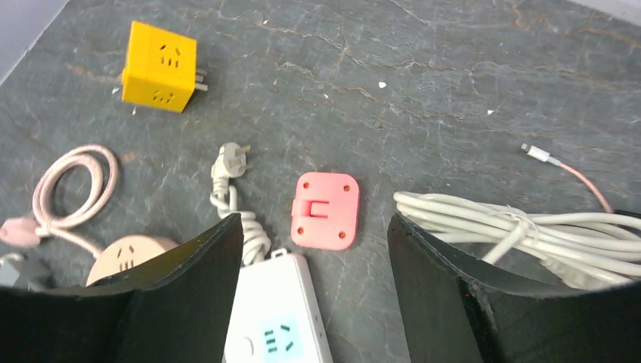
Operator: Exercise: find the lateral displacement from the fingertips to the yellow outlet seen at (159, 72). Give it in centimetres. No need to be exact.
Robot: Left 15 cm.
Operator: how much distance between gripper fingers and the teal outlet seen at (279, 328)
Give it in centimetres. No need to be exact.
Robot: 14 cm.
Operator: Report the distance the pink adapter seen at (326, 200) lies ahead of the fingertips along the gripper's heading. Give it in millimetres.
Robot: 84 mm.
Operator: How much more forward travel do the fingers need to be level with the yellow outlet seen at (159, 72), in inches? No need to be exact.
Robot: 7 in.
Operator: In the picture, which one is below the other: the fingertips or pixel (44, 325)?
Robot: Pixel (44, 325).
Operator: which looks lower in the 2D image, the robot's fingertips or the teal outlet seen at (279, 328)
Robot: The teal outlet seen at (279, 328).
